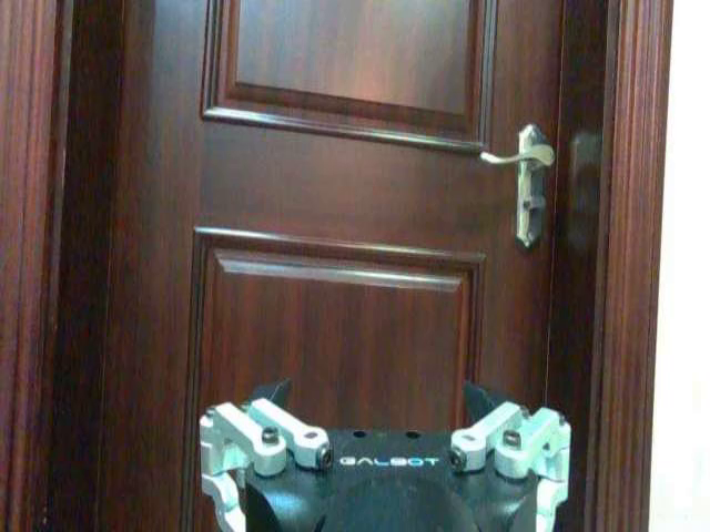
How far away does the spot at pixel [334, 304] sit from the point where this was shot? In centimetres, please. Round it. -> around 55 centimetres
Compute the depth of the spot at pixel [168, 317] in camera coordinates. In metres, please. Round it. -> around 0.52 metres
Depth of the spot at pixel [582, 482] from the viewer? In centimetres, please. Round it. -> around 48 centimetres
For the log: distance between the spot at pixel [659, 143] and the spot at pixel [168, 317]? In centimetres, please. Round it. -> around 70 centimetres
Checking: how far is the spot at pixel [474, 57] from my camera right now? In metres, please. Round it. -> around 0.58 metres
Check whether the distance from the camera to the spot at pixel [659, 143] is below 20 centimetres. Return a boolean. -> false
